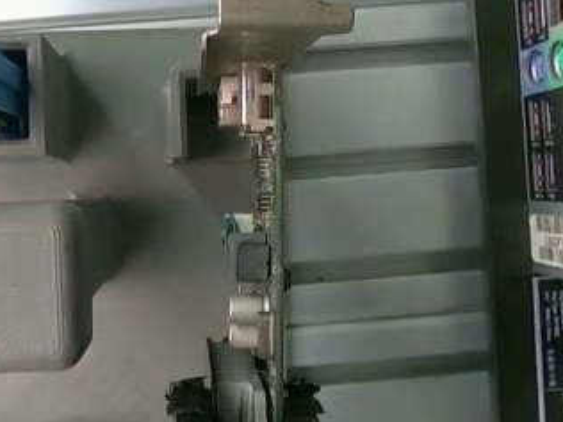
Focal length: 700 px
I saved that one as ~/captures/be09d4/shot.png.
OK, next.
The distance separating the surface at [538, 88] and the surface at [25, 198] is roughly 0.18 metres.
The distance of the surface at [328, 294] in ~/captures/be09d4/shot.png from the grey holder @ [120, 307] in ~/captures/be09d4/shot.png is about 0.08 metres.
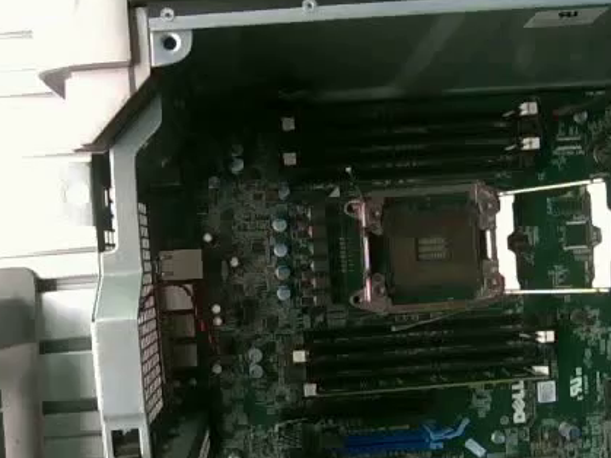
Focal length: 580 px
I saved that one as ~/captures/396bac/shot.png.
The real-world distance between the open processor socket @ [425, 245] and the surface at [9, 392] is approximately 0.28 metres.
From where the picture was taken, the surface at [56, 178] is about 0.36 metres away.
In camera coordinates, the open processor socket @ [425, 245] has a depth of 0.35 metres.
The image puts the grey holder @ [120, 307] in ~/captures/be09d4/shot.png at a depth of 0.25 metres.
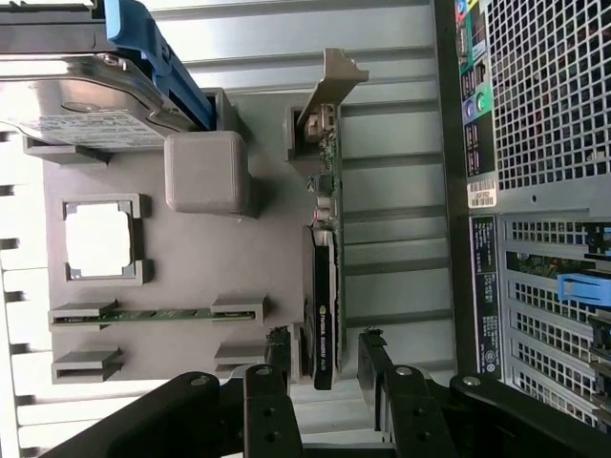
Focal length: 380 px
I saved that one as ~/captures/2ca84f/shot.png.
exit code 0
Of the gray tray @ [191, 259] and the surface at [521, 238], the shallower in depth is the surface at [521, 238].
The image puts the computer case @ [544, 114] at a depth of 0.18 metres.
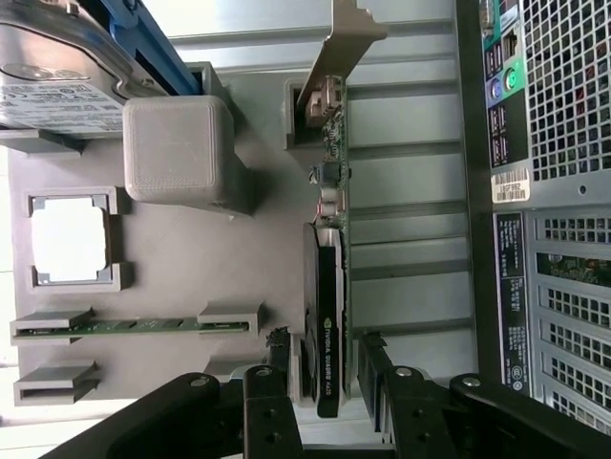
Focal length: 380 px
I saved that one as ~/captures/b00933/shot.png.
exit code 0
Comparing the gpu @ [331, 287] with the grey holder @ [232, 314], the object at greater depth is the grey holder.
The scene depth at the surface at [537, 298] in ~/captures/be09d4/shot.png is 0.26 metres.
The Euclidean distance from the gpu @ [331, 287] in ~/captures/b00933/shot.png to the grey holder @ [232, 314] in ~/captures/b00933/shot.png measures 0.08 metres.
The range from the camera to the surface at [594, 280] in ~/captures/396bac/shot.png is 0.32 metres.
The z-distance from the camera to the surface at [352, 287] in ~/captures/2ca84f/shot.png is 0.28 metres.
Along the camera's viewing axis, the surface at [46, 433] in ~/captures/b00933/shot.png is 0.25 metres out.
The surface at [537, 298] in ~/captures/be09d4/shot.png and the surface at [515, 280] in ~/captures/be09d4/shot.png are 0.01 metres apart.
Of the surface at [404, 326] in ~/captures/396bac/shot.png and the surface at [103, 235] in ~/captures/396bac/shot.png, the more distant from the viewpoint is the surface at [404, 326] in ~/captures/396bac/shot.png.
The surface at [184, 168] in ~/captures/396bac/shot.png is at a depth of 0.35 metres.
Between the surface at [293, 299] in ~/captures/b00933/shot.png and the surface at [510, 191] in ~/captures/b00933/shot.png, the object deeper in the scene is the surface at [293, 299] in ~/captures/b00933/shot.png.
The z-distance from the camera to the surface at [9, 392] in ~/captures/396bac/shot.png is 0.35 metres.
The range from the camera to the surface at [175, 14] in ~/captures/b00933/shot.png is 0.24 metres.
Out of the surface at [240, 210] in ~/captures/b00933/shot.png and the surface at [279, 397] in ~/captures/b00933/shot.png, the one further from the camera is the surface at [240, 210] in ~/captures/b00933/shot.png.
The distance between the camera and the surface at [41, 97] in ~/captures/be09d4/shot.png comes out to 0.21 metres.
